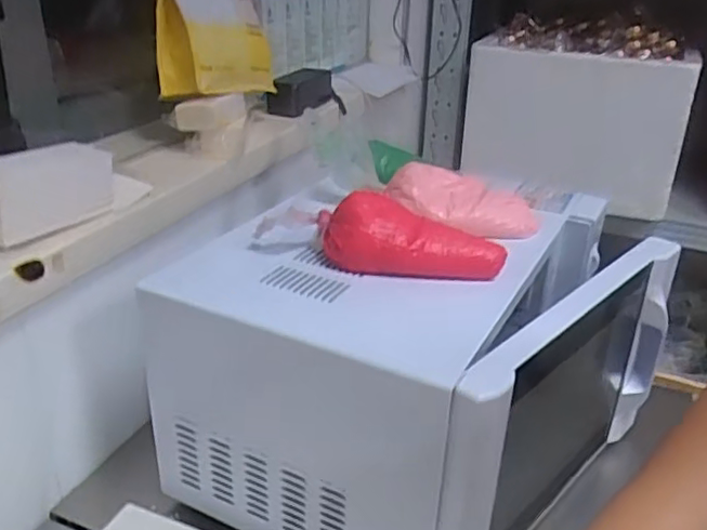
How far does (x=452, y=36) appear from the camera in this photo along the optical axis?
1.453 m

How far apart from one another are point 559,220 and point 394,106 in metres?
0.588

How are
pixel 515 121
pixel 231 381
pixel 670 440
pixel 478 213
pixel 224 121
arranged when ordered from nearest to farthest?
pixel 670 440, pixel 231 381, pixel 478 213, pixel 224 121, pixel 515 121

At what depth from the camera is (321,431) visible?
1.835 feet

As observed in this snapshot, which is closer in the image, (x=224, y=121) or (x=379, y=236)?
(x=379, y=236)

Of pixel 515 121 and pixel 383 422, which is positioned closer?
pixel 383 422

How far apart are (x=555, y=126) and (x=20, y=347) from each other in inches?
42.58

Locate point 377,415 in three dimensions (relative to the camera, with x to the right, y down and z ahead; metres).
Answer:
(0.018, 0.117, 0.522)

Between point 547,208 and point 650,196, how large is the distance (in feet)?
2.549

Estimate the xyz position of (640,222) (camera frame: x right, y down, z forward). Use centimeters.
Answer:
(60.2, -9.0, 141.7)

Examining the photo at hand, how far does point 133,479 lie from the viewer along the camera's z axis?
28.16 inches

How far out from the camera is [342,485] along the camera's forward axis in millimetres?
572

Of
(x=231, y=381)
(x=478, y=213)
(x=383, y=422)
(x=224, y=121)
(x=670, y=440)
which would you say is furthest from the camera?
(x=224, y=121)

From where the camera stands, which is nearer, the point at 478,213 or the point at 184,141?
the point at 478,213

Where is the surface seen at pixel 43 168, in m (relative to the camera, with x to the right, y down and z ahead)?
(-0.293, -0.092, 0.639)

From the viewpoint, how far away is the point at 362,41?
140.5 cm

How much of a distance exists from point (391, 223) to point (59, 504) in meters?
0.457

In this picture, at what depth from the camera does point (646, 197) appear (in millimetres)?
1443

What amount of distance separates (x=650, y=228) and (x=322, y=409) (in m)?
1.106

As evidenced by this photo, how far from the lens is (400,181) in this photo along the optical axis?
28.70 inches

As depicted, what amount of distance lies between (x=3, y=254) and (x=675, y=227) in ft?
4.184

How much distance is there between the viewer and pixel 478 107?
4.375ft

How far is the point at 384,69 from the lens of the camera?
135.4cm
